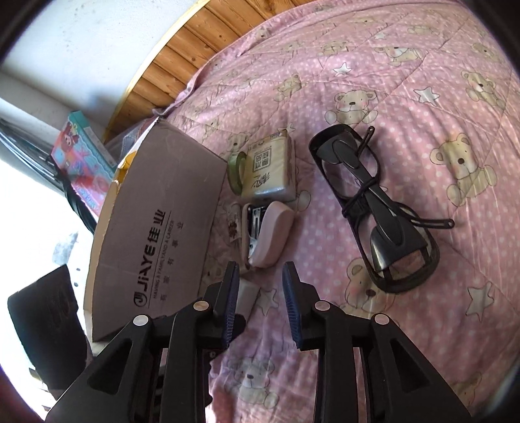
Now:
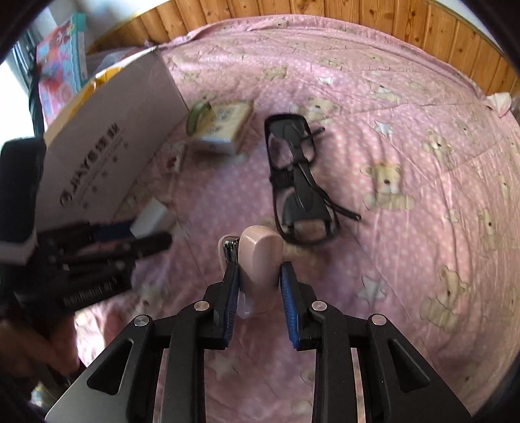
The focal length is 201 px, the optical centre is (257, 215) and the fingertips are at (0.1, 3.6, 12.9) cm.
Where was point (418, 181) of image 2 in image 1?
[486, 142]
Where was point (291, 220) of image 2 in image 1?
[385, 262]
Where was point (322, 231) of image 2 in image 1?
[420, 259]
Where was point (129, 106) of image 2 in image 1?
[163, 185]
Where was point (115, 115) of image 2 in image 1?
[154, 199]
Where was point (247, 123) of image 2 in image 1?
[291, 157]
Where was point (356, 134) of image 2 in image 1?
[406, 117]
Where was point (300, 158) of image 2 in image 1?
[367, 179]
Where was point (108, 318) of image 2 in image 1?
[215, 394]
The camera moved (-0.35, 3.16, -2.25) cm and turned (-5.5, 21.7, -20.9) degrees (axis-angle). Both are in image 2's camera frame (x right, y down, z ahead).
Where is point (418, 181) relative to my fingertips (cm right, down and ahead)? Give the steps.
Match in image 1: (486, 142)
Lens distortion: too large to triangulate
Depth ≈ 15.9 cm
Right of the camera ≈ 17.0 cm
Down from the camera ≈ -3.7 cm
Offset = (right, down, depth) - fingertips = (17.0, -3.7, 15.9) - (0.1, 3.6, 12.9) = (16.9, -7.3, 3.0) cm
Between the fingers? no
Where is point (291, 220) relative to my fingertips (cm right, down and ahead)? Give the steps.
Match in image 1: (385, 262)
Lens distortion: too large to triangulate
Depth ≈ 14.1 cm
Right of the camera = (x - centre x) * depth / focal length = (291 - 257) * 14.1 / 201 = 2.4 cm
Down from the camera = (y - centre y) * depth / focal length = (220 - 215) * 14.1 / 201 = 0.4 cm
Offset = (right, down, depth) - fingertips = (2.4, 0.4, 14.1) - (0.1, 3.6, 12.9) = (2.3, -3.2, 1.2) cm
Between the fingers? no
